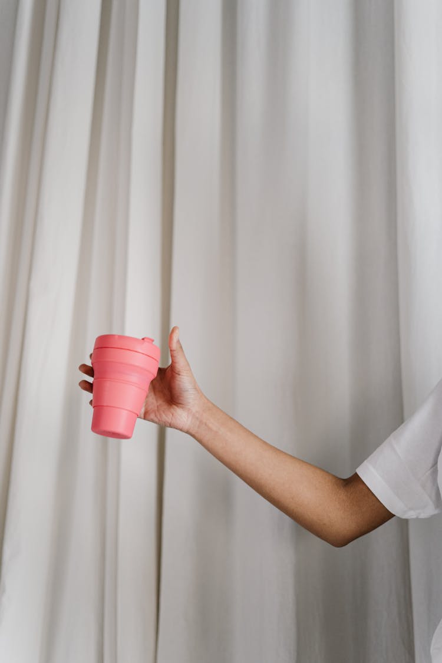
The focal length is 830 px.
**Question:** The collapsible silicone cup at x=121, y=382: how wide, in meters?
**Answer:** 0.07 meters.

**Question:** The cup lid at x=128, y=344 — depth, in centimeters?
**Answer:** 110 centimeters.

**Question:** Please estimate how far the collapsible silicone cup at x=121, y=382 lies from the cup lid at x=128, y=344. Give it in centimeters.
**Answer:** 5 centimeters.

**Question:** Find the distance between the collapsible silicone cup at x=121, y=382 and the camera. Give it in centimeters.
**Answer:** 111 centimeters.

